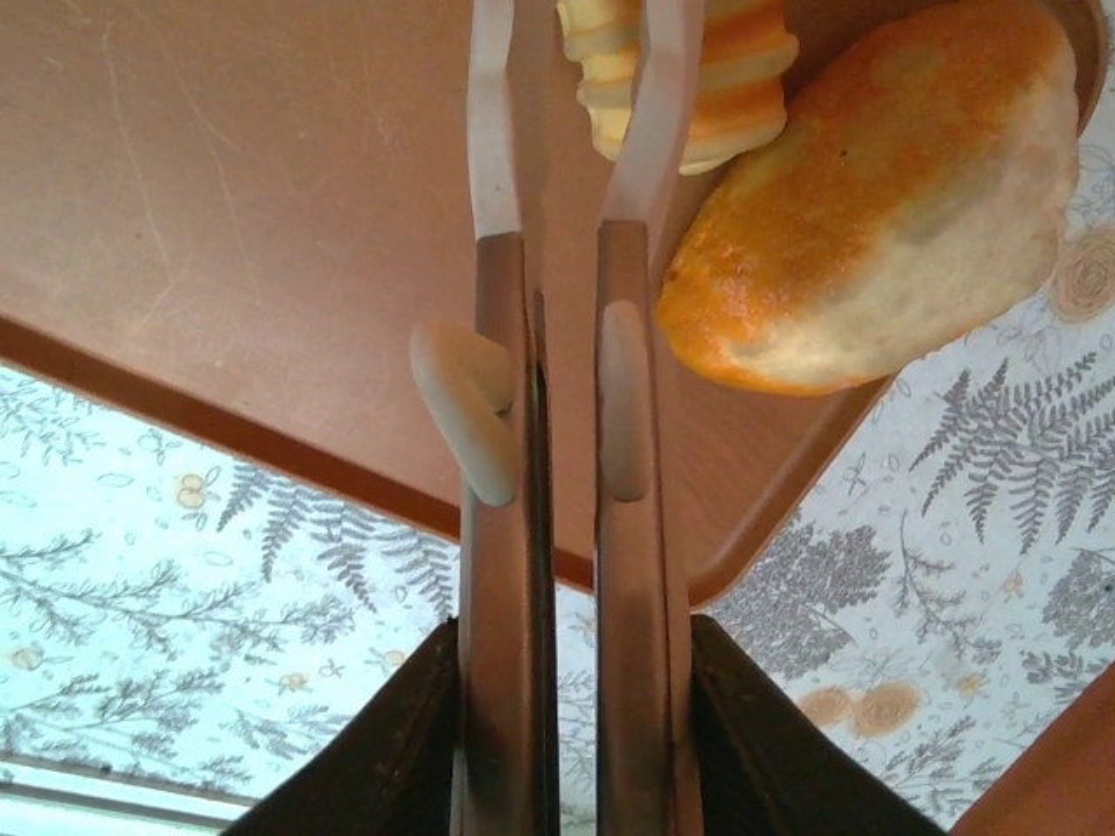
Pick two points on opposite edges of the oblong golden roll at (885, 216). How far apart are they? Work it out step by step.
Real size ≈ 8.6 cm
Edges: (807, 86), (957, 337)
Size in pixels = √((957 - 807)² + (337 - 86)²) = 292 px
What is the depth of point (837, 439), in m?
0.269
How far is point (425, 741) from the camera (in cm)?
6.4
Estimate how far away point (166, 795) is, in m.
0.288
